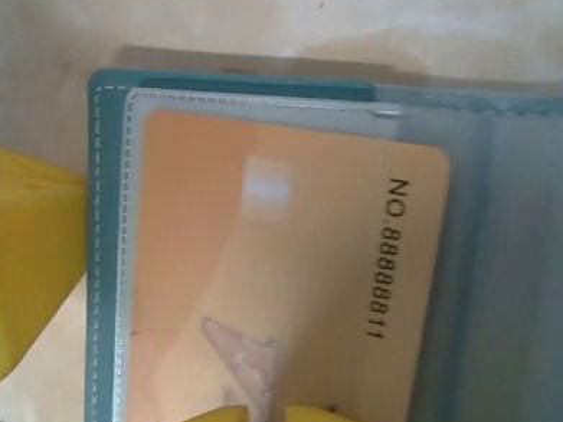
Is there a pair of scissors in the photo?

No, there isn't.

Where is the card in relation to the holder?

The card is in a clear pocket of the teal holder.

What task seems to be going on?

Handling a card in a card holder

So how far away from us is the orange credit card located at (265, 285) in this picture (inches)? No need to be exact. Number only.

4

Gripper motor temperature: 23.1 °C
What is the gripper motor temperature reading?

23.1 °C

